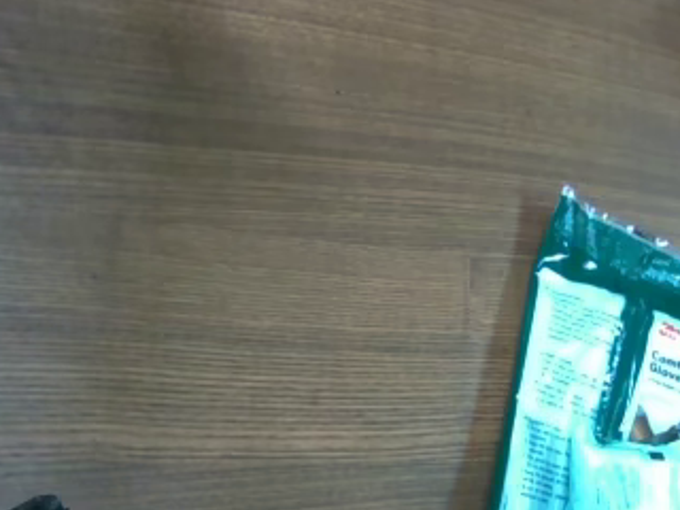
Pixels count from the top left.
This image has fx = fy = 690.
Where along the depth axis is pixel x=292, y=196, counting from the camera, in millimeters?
Roughly 328 mm.

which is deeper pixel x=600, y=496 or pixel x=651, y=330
Pixel x=651, y=330 is farther.

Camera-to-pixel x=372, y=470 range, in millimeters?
Close to 312 mm.

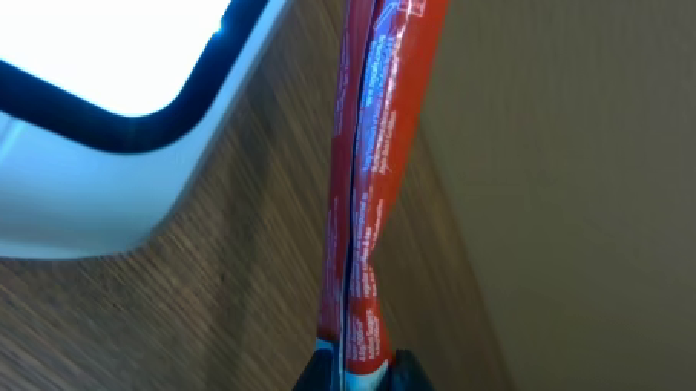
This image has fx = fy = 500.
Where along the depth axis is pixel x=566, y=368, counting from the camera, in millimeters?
Roughly 438 mm.

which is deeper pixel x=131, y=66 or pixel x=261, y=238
Pixel x=261, y=238 is farther.

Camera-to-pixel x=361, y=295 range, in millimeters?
Close to 85 mm.

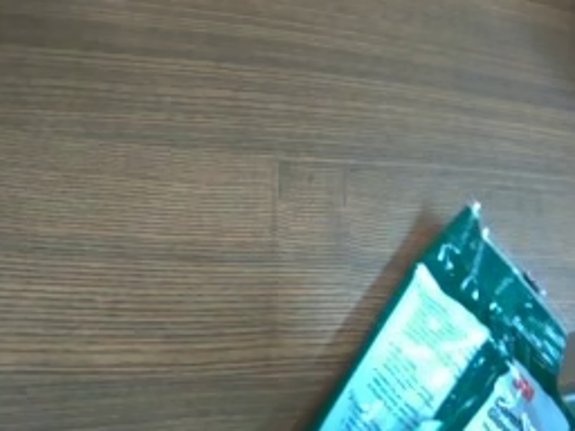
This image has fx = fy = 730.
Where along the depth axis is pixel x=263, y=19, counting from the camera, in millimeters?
Roughly 358 mm.

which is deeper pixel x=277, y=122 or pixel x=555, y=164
Pixel x=555, y=164 is farther.

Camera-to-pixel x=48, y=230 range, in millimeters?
Close to 298 mm.

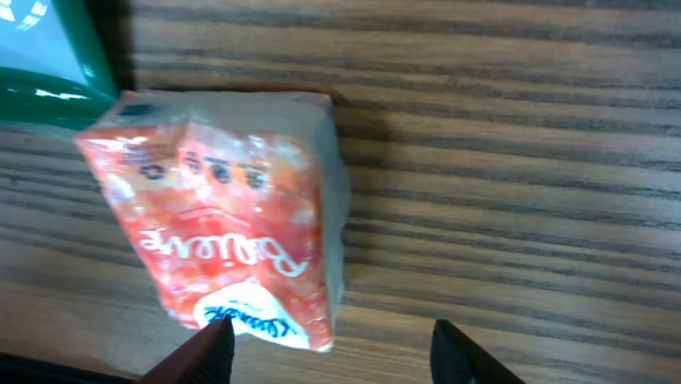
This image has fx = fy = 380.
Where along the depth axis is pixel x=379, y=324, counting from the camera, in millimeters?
Roughly 143 mm.

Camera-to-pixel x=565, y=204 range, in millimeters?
Close to 98 mm.

